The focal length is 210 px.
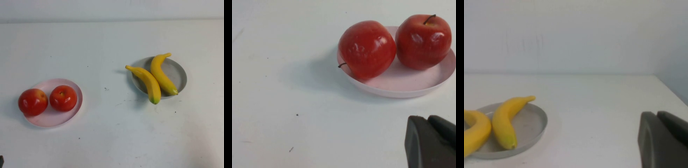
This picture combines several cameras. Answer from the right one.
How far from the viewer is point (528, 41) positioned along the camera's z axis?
67.1 centimetres

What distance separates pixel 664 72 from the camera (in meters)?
0.744

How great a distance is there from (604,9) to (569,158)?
44.6 centimetres

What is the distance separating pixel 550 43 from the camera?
26.62 inches

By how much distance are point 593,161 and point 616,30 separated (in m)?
0.433

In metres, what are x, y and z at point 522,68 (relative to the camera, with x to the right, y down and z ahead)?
(-0.177, -0.068, 0.713)

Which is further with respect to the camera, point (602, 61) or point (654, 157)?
point (602, 61)

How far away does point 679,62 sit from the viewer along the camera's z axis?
0.728 m

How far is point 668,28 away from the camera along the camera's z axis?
0.671m

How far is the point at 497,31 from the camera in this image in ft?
2.140

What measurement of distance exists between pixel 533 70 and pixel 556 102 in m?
0.205

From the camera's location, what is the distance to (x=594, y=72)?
73.1 cm

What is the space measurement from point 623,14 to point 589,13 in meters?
0.100

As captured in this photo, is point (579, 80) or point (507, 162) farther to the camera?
point (579, 80)

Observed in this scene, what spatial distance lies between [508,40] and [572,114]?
330mm

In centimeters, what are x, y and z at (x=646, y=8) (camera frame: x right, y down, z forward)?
(21.3, -23.7, 63.7)

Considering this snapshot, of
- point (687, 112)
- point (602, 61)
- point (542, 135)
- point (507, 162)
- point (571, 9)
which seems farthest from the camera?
point (602, 61)

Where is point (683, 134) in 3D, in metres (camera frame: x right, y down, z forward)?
(0.046, 0.020, 0.091)

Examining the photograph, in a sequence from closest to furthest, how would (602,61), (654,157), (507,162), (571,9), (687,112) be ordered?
(654,157) < (507,162) < (687,112) < (571,9) < (602,61)

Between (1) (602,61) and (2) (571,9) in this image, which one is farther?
(1) (602,61)

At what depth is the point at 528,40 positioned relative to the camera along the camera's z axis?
66.9cm

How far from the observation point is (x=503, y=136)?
1.191 ft

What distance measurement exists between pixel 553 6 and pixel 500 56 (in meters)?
0.234
